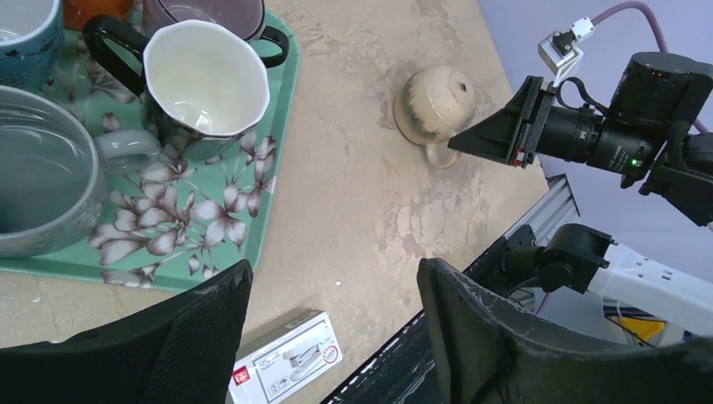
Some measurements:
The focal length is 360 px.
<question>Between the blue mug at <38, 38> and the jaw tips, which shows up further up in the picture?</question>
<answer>the blue mug at <38, 38></answer>
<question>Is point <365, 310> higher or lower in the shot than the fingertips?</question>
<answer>lower</answer>
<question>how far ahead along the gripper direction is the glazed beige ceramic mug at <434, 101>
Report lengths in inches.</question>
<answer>12.3 in</answer>
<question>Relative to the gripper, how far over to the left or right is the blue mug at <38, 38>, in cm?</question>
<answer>left 17.7 cm</answer>
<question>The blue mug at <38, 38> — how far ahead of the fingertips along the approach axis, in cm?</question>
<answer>12.7 cm</answer>
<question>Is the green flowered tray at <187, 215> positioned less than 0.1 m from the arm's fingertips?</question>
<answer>no</answer>
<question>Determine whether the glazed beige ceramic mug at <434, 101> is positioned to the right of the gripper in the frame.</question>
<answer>yes</answer>
